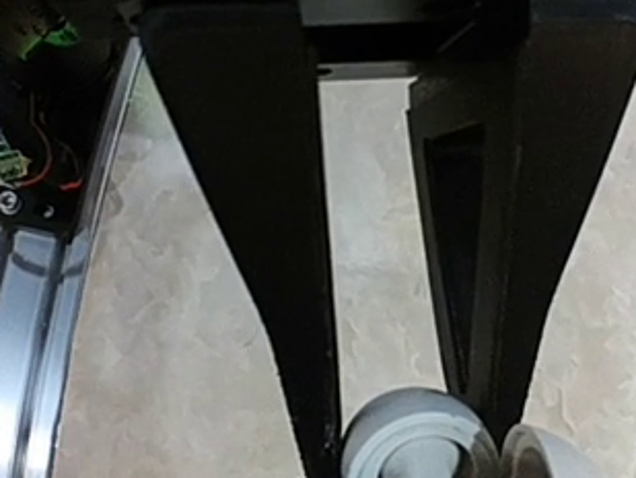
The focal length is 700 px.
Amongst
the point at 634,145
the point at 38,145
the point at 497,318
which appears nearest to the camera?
the point at 497,318

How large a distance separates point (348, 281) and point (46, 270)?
0.156 metres

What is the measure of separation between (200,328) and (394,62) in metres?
0.242

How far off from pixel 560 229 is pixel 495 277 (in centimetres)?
1.2

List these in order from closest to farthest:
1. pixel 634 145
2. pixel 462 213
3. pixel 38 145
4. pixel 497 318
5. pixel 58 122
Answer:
pixel 497 318
pixel 462 213
pixel 38 145
pixel 58 122
pixel 634 145

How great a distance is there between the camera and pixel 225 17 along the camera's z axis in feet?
0.261

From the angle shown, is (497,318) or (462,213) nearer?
(497,318)

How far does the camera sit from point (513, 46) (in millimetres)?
88

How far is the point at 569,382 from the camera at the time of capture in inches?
14.81

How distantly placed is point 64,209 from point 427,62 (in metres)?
0.262

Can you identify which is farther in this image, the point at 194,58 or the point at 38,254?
the point at 38,254

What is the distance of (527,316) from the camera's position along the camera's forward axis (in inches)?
3.96

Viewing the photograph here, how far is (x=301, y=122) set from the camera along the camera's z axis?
85 mm

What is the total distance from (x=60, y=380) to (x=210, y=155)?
0.273 metres

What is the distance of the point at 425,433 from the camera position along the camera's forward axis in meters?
0.098

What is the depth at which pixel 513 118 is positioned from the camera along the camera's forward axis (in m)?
0.090

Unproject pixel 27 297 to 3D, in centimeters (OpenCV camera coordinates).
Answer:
(-14.4, 3.2, 33.1)

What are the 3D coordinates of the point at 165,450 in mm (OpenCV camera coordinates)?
(-73, 102, 323)

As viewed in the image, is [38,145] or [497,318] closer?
[497,318]

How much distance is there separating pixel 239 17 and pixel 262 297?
0.037 metres

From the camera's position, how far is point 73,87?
33.7cm

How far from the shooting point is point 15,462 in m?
0.306

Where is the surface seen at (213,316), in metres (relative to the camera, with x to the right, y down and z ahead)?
(-0.052, 0.039, 0.349)
